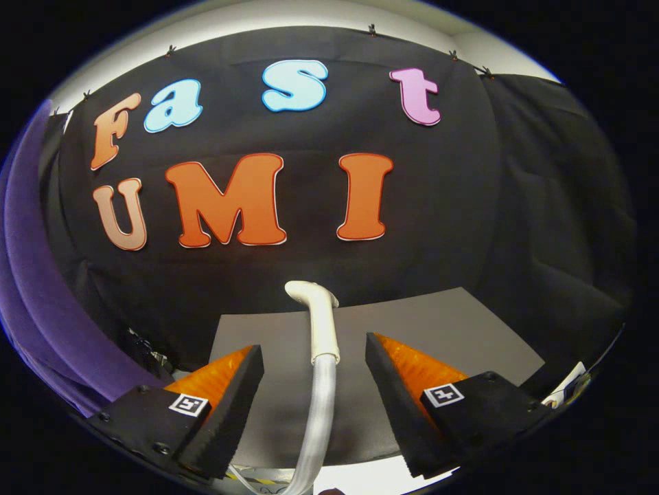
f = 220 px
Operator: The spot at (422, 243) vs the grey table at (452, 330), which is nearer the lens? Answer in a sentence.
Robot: Of the spot at (422, 243) and the grey table at (452, 330), the one in front from the camera's view is the grey table at (452, 330).
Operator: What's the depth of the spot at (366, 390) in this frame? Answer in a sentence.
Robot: The range from the camera to the spot at (366, 390) is 221 mm.
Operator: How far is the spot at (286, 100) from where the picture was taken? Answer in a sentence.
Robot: The distance from the camera to the spot at (286, 100) is 529 mm.
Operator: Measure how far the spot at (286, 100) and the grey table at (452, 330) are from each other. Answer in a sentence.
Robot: The distance separating the spot at (286, 100) and the grey table at (452, 330) is roughly 779 mm.
